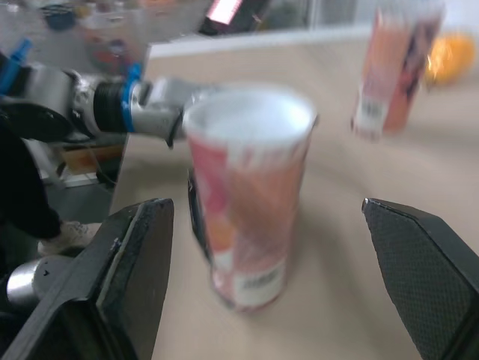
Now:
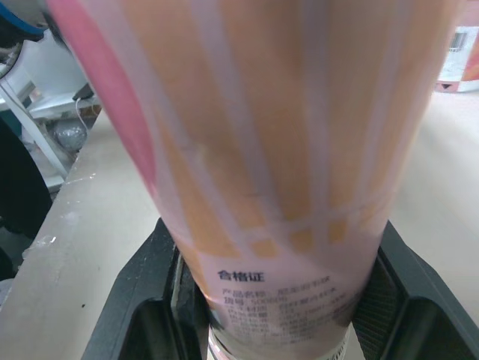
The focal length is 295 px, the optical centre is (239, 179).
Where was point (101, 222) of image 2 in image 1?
hidden
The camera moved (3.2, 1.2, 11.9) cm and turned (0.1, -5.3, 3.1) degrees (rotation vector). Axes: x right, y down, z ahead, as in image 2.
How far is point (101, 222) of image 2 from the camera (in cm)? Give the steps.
Same point in image 1: hidden, so can't triangulate
Estimated depth ≈ 18.3 cm
